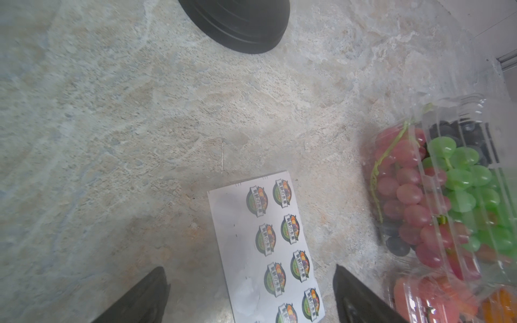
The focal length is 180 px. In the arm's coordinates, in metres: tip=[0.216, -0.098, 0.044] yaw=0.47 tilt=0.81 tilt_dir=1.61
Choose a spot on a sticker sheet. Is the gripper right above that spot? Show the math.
Sticker sheet: at (265, 245)
Going straight down, the gripper lands at: (230, 258)
Error right in the image ≈ 0.028 m
Error up in the image ≈ 0.007 m
Image right, in the arm's axes = (cos(yaw), sin(yaw)) = (cos(0.47), sin(0.47)) = (0.892, 0.453)
Image up, in the arm's axes = (-sin(yaw), cos(yaw)) = (-0.453, 0.892)
Move = error right · image right + error up · image up = 0.028 · (0.892, 0.453) + 0.007 · (-0.453, 0.892) = (0.022, 0.019) m
Target = tip + move = (0.216, -0.098) + (0.022, 0.019) = (0.238, -0.079) m
Distance to move = √(0.022² + 0.019²) = 0.029 m
Lined up (within 0.02 m)? 0.029 ≥ 0.02, so no
